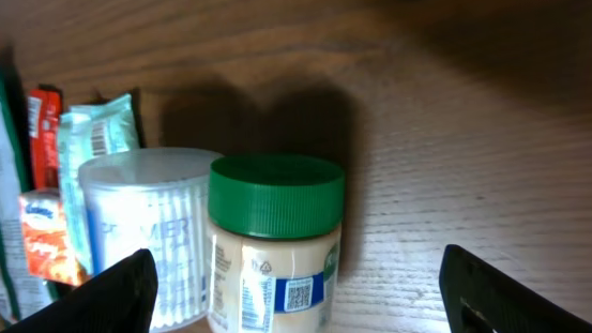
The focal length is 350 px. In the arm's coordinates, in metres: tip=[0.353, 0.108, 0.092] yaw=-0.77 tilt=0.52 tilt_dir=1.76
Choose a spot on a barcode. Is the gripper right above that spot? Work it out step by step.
Barcode: pixel (299, 287)
Spot straight below the gripper: (375, 192)
Gap right in the image ≈ -0.020 m
Gap up in the image ≈ -0.032 m
Image right, in the arm's axes = (cos(yaw), sin(yaw)) = (cos(-0.77), sin(-0.77)) = (0.718, -0.696)
Image up, in the arm's axes = (-sin(yaw), cos(yaw)) = (0.696, 0.718)
Move = gap right × image right + gap up × image up = -0.020 × (0.718, -0.696) + (-0.032) × (0.696, 0.718) = (-0.037, -0.009) m
Goal = tip + move = (0.353, 0.108) + (-0.037, -0.009) = (0.316, 0.099) m
Length of the move = √((-0.037)² + (-0.009)²) = 0.038 m
Lined up (within 0.02 m)? 0.038 ≥ 0.02, so no
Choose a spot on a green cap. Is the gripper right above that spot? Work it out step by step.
Green cap: pixel (275, 199)
Spot straight below the gripper: (375, 192)
Gap right in the image ≈ -0.027 m
Gap up in the image ≈ 0.009 m (measured parallel to the ground, though from here the point appears below the landing spot)
Image right, in the arm's axes = (cos(yaw), sin(yaw)) = (cos(-0.77), sin(-0.77)) = (0.718, -0.696)
Image up, in the arm's axes = (-sin(yaw), cos(yaw)) = (0.696, 0.718)
Move = gap right × image right + gap up × image up = -0.027 × (0.718, -0.696) + 0.009 × (0.696, 0.718) = (-0.013, 0.025) m
Goal = tip + move = (0.353, 0.108) + (-0.013, 0.025) = (0.340, 0.133) m
Length of the move = √((-0.013)² + 0.025²) = 0.028 m
Lined up (within 0.02 m)? 0.028 ≥ 0.02, so no
